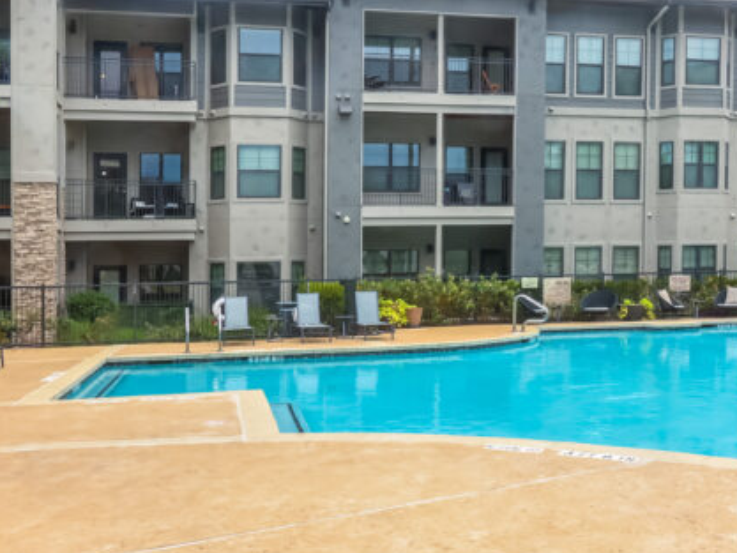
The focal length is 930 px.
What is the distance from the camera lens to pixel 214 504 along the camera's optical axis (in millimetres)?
6306

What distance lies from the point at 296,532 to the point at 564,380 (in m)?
10.3

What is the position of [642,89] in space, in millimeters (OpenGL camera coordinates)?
(8037, 5464, -27103)

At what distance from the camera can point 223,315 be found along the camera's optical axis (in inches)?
726

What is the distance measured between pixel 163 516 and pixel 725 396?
9.93 metres

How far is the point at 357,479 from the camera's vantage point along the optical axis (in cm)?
690

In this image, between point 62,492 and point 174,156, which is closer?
point 62,492

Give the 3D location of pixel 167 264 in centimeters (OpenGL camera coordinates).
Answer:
(-543, 31, -2593)

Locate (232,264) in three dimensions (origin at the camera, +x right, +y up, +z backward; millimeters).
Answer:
(-3469, 294, -24475)

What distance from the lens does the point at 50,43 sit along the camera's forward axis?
72.3 ft

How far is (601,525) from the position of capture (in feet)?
18.3

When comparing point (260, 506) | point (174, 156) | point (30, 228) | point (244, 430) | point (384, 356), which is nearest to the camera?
point (260, 506)

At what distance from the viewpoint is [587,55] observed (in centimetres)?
2681

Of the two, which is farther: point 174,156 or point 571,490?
point 174,156

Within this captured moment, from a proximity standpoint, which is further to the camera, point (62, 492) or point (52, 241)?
point (52, 241)

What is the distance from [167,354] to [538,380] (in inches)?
269

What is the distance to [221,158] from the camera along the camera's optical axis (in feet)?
82.0

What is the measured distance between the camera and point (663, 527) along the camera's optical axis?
5.50m

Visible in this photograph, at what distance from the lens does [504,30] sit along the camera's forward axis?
26.8m

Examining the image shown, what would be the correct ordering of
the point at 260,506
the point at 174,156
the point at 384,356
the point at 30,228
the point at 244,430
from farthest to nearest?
1. the point at 174,156
2. the point at 30,228
3. the point at 384,356
4. the point at 244,430
5. the point at 260,506

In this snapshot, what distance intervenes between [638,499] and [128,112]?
20.4 m

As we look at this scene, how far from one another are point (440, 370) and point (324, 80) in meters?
11.6

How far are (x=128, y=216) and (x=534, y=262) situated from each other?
10.8 meters
